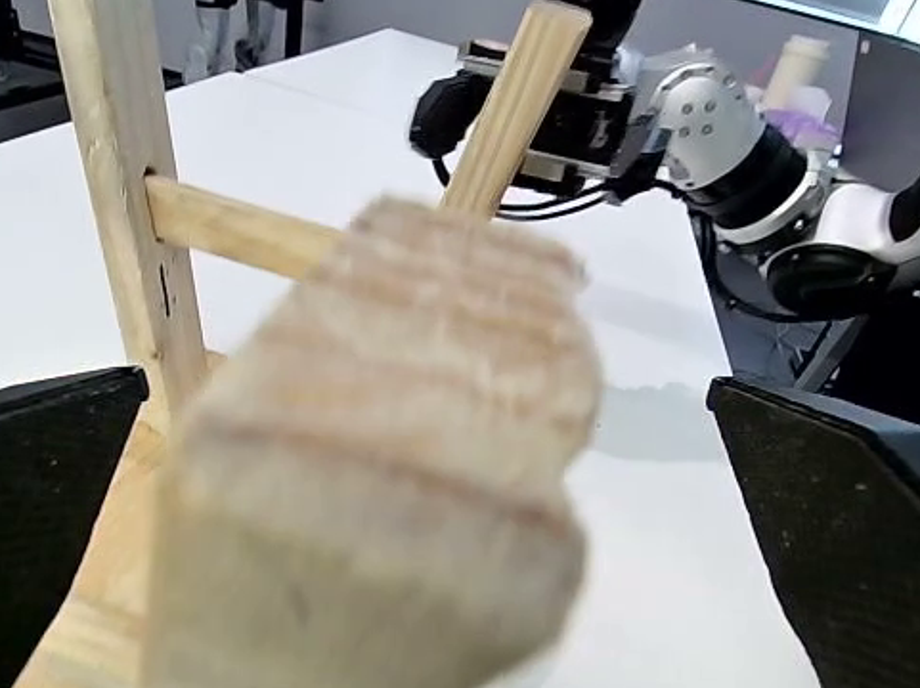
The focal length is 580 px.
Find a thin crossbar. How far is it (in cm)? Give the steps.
Position in the image: (241, 228)
Endpoints: (229, 259), (246, 203)
Span in the image = √((246 − 229)² + (259 − 203)²) = 59 px
Physical span ≈ 2.3 cm
Depth = focal length × physical span / span in the image = 580 × 2.3 / 59 = 22.6 cm
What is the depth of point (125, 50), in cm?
20.6
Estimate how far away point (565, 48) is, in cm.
19.7
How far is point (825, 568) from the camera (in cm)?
7.1
